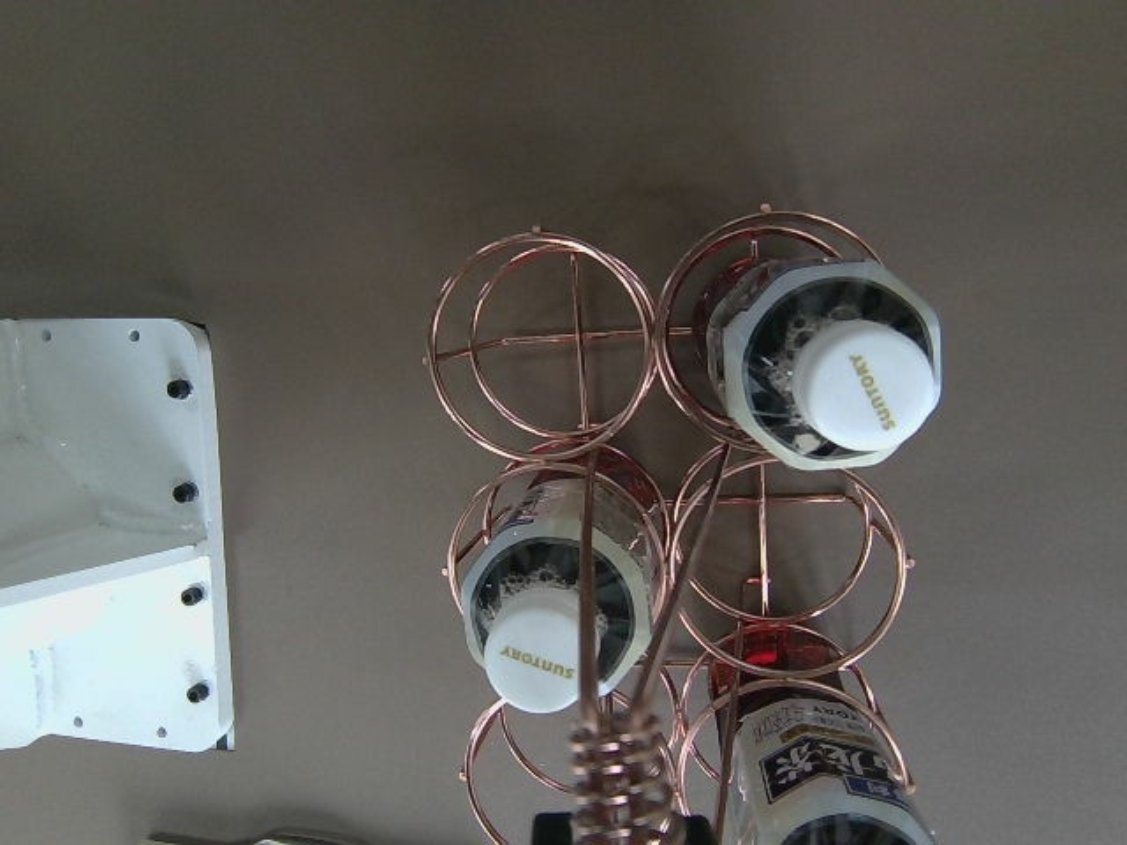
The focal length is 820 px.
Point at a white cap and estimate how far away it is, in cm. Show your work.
Position in the image: (863, 382)
Endpoints: (812, 338), (914, 432)
Size in the image = sqrt((914 - 812)^2 + (432 - 338)^2) = 139 px
Real size: about 3.3 cm
Depth = focal length * real size / size in the image = 820 * 3.3 / 139 = 19.5 cm
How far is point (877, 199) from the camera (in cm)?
39.0
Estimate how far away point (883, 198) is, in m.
0.39
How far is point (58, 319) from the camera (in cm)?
47.6
